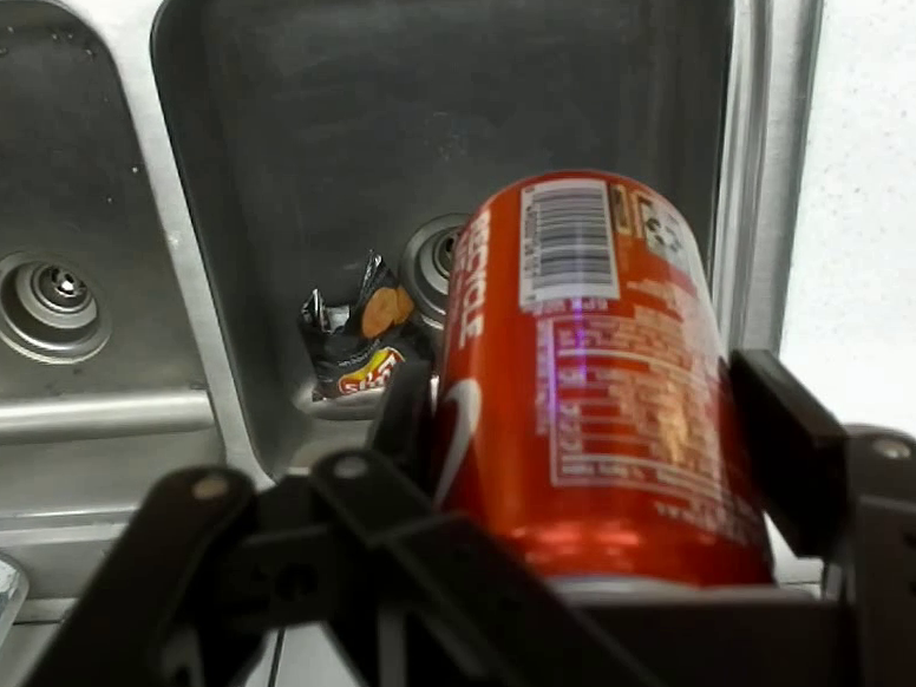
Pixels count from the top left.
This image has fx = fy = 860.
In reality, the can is 49 millimetres wide.
